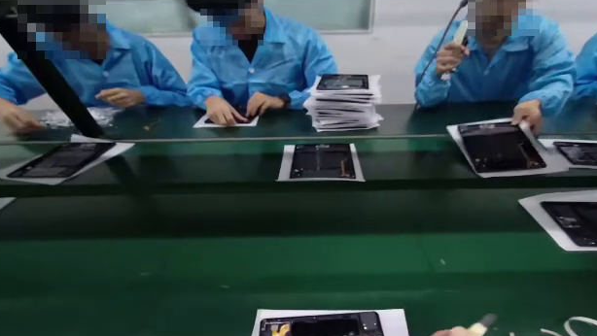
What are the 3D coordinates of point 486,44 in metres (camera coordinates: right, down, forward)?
(0.589, -0.491, 1.051)

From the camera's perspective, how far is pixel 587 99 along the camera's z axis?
46.50 inches

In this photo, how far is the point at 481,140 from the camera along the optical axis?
80.7cm

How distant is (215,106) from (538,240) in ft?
3.249

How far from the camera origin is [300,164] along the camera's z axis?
78.7cm

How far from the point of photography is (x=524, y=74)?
107.3 centimetres

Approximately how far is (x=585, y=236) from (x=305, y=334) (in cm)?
54.1

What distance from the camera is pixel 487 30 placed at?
997 mm

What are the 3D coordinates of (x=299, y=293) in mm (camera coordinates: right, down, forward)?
(-1, 242, 400)

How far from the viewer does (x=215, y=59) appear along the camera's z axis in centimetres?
125.8

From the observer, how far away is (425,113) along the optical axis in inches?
50.37

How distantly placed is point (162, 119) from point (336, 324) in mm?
1213

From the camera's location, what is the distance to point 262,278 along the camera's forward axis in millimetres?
435

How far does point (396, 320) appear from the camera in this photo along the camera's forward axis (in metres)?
0.331

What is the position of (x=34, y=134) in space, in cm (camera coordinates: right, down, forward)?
(-87.6, -12.0, 118.9)
